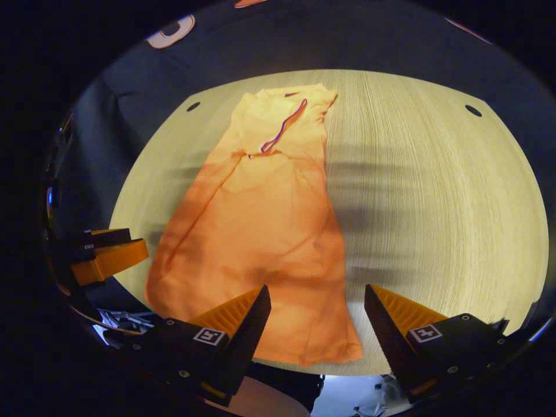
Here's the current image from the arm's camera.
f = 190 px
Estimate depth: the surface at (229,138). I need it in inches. 12.5 inches.
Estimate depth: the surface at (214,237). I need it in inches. 9.2 inches.
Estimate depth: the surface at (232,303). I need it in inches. 4.6 inches.
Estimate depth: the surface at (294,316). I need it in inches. 6.7 inches.
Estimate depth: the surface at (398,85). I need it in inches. 11.6 inches.
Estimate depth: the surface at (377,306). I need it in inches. 3.8 inches.
